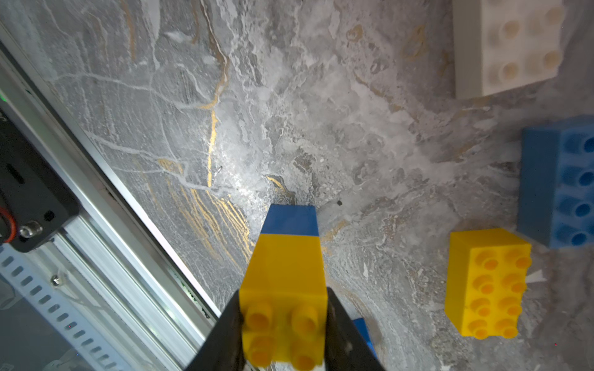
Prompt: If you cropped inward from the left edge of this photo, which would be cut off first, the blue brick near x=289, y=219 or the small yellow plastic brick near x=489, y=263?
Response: the blue brick

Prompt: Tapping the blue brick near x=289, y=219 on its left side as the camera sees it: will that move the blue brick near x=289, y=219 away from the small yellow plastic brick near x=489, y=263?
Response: no

